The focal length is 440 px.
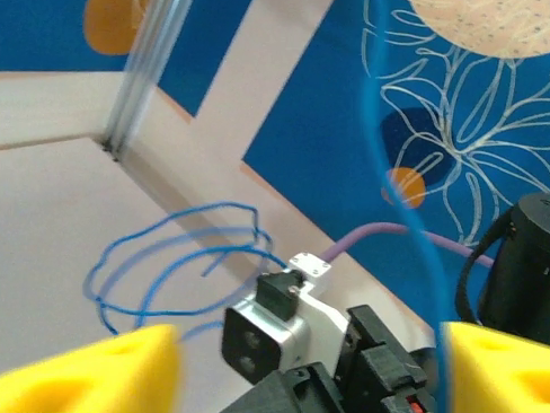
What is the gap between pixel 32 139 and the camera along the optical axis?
0.703 metres

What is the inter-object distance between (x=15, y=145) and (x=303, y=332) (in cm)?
63.1

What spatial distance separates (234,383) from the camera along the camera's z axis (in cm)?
56.1

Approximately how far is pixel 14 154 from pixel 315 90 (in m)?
0.452

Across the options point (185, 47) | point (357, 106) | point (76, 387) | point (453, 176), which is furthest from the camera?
point (185, 47)

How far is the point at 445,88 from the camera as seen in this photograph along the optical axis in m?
0.537

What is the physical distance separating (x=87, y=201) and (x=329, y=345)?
55.2 centimetres

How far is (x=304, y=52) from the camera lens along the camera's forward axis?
62.0 cm

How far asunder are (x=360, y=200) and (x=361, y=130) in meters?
0.100

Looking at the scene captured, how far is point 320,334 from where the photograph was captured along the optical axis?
219mm

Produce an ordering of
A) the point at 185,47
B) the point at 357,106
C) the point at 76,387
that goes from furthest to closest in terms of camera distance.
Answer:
the point at 185,47
the point at 357,106
the point at 76,387

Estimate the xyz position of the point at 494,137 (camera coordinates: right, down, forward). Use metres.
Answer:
(0.268, -0.085, 0.522)

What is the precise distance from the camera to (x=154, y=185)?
819mm

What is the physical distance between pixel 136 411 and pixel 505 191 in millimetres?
551

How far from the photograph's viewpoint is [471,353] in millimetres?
75

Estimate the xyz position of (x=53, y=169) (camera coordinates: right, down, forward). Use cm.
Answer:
(-33.3, -5.6, 68.2)

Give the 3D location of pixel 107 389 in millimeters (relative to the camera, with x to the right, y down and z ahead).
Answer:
(-25, 28, 70)

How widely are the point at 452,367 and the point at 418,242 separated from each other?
54.1 centimetres

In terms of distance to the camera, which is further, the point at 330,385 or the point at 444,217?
the point at 444,217

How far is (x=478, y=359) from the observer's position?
0.240ft

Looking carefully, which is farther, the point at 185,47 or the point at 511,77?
the point at 185,47

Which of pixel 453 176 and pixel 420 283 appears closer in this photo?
pixel 453 176

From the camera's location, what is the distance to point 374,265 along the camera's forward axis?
64.6 centimetres
